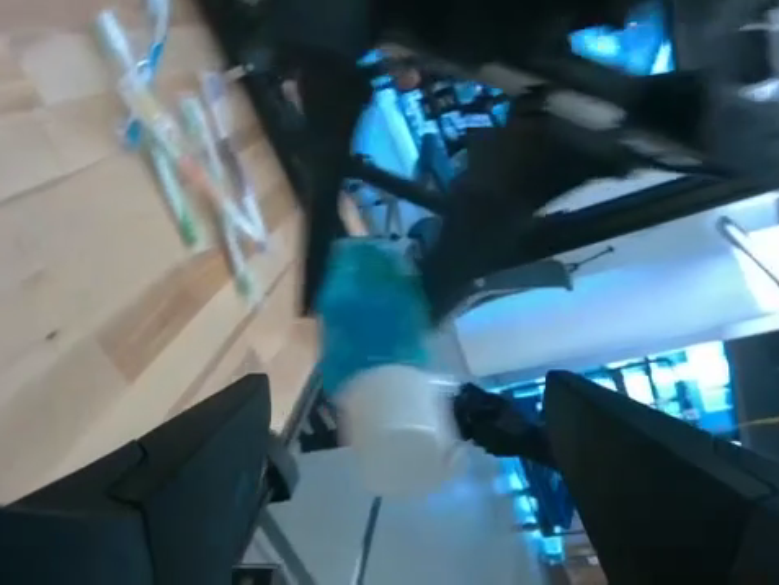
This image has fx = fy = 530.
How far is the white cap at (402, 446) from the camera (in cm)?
11.3
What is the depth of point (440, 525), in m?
3.289
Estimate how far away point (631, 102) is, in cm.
15.0
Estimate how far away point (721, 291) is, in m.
4.220
